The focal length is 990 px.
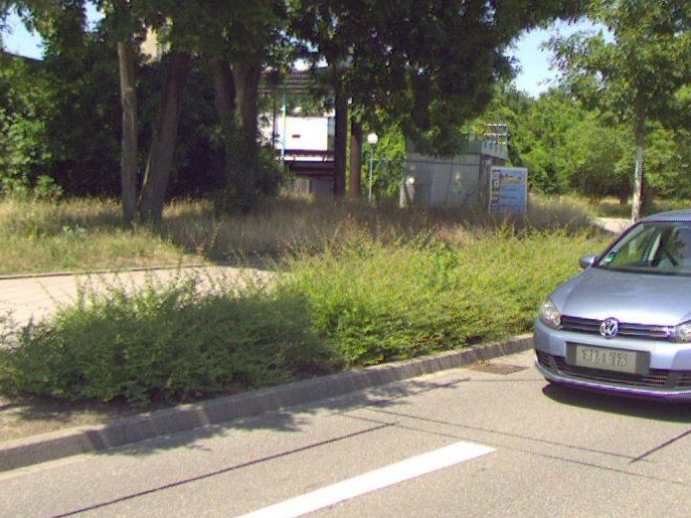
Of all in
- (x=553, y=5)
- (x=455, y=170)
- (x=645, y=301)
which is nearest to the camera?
(x=645, y=301)

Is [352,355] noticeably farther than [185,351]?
Yes

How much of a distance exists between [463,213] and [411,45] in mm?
9951

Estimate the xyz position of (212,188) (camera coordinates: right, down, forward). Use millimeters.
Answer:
(-4086, -2066, 29827)

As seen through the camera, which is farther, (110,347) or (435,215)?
(435,215)

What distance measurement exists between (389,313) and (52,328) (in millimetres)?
3046

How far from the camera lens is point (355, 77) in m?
21.0

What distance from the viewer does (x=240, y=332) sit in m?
7.50

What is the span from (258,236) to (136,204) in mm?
2520

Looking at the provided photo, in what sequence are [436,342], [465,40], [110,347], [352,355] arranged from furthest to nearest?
[465,40] > [436,342] > [352,355] > [110,347]

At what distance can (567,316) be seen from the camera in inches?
311

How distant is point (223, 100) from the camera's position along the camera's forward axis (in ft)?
83.5

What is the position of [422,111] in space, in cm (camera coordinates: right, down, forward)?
(182, -339, 2356)

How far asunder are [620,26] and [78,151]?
18.6 m

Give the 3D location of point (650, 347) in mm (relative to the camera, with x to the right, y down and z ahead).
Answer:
(2099, 578, 6993)

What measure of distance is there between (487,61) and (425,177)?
38.2 feet

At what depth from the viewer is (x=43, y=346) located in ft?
22.8

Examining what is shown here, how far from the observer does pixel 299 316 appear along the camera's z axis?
9.10 metres

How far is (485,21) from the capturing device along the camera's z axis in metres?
21.9

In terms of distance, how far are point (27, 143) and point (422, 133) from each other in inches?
462

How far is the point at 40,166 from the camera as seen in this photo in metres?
28.1

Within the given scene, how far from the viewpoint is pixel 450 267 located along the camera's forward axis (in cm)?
972
